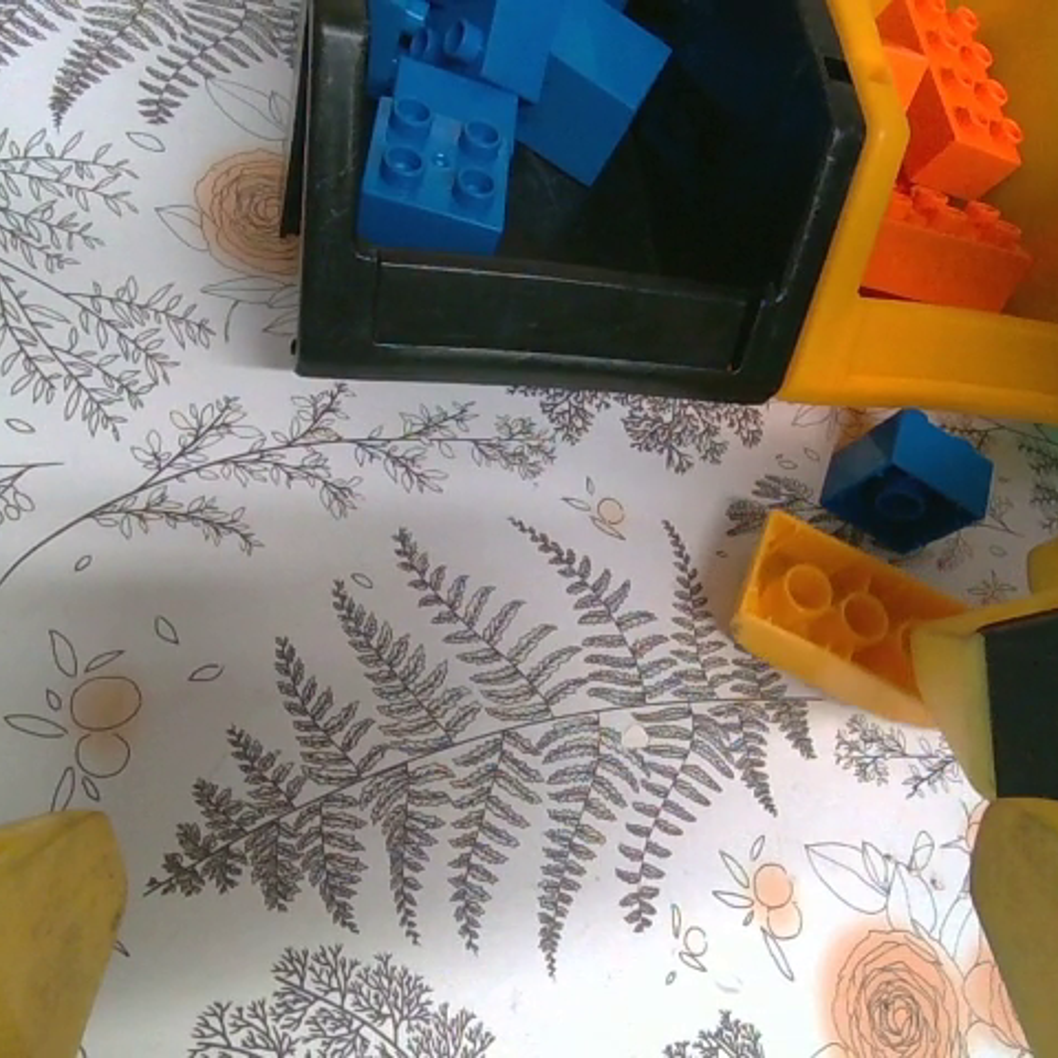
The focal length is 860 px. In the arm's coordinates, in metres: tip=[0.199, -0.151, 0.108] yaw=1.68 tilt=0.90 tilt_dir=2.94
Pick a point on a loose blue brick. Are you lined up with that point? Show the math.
Loose blue brick: pixel (904, 479)
Going straight down, the gripper lands at: (375, 865)
Offset right in the image ≈ 0.131 m
Offset up in the image ≈ 0.096 m
Image right, in the arm's axes = (cos(yaw), sin(yaw)) = (cos(1.68), sin(1.68)) = (-0.109, 0.994)
Image up, in the arm's axes = (-sin(yaw), cos(yaw)) = (-0.994, -0.109)
Move = offset right × image right + offset up × image up = 0.131 × (-0.109, 0.994) + 0.096 × (-0.994, -0.109) = (-0.110, 0.120) m
Goal = tip + move = (0.199, -0.151) + (-0.110, 0.120) = (0.089, -0.031) m
Length of the move = √((-0.110)² + 0.120²) = 0.163 m
Lined up (within 0.02 m)? 0.163 ≥ 0.02, so no
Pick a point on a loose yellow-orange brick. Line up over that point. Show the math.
Loose yellow-orange brick: pixel (843, 613)
Going straight down, the gripper lands at: (375, 865)
Offset right in the image ≈ 0.108 m
Offset up in the image ≈ 0.058 m
Image right, in the arm's axes = (cos(yaw), sin(yaw)) = (cos(1.68), sin(1.68)) = (-0.109, 0.994)
Image up, in the arm's axes = (-sin(yaw), cos(yaw)) = (-0.994, -0.109)
Move = offset right × image right + offset up × image up = 0.108 × (-0.109, 0.994) + 0.058 × (-0.994, -0.109) = (-0.069, 0.101) m
Goal = tip + move = (0.199, -0.151) + (-0.069, 0.101) = (0.130, -0.050) m
Length of the move = √((-0.069)² + 0.101²) = 0.122 m
Already lined up (within 0.02 m)? 0.122 ≥ 0.02, so no
